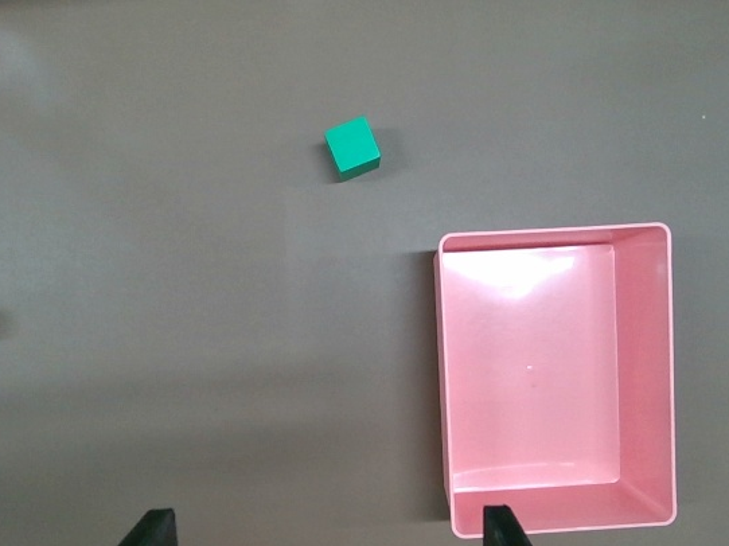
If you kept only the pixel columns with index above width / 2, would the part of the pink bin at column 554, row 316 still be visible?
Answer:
yes
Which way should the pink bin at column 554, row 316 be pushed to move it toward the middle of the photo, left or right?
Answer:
left
